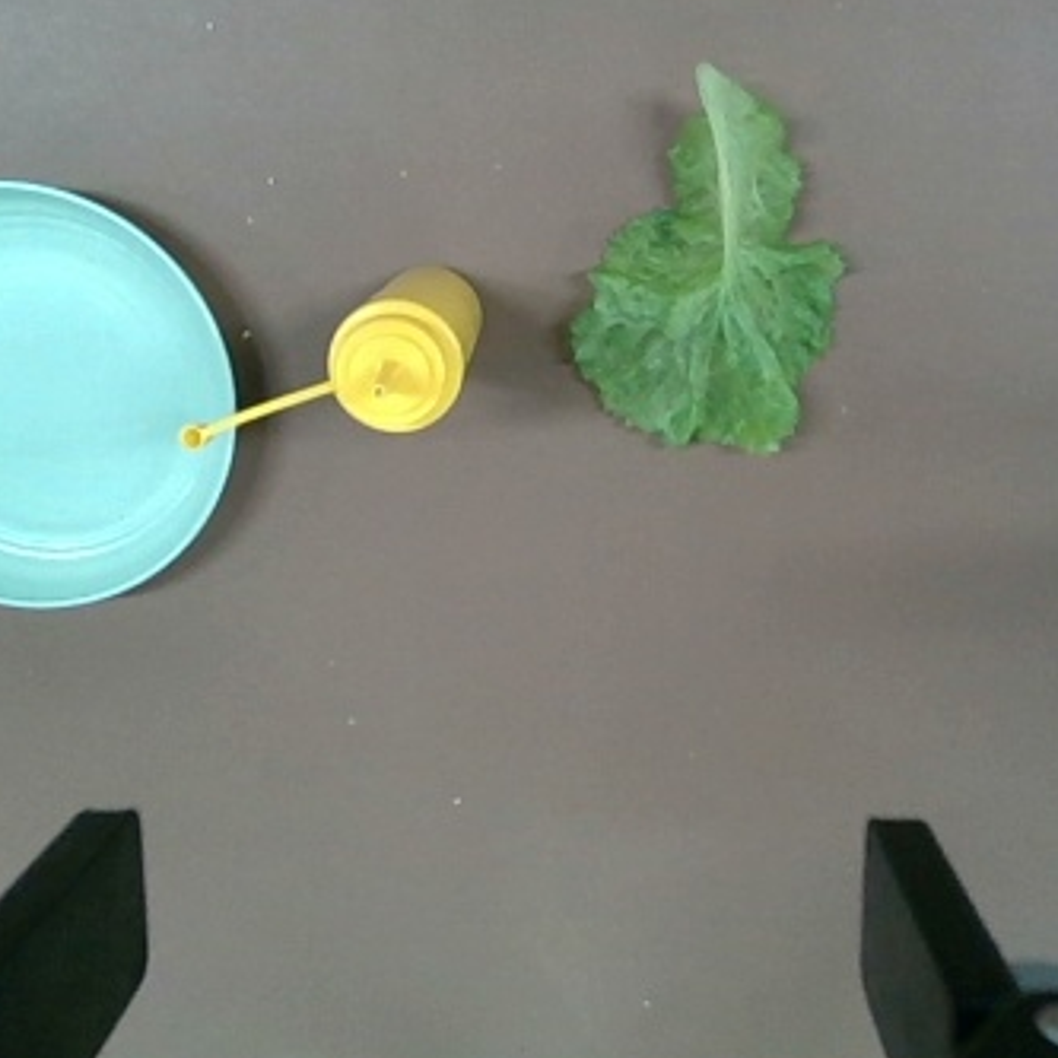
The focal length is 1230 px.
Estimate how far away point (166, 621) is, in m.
0.604
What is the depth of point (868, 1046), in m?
0.647
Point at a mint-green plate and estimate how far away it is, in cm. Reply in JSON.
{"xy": [11, 354], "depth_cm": 57.2}
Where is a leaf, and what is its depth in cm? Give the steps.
Position in the image: (703, 328)
Opposite edges: (649, 431), (795, 160)
Size in pixels = √((795 - 649)² + (431 - 160)²) = 308 px
True size ≈ 13.9 cm
Distance from the camera = focal length · true size / size in pixels = 1230 · 13.9 / 308 = 55.5 cm
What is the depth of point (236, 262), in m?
0.566
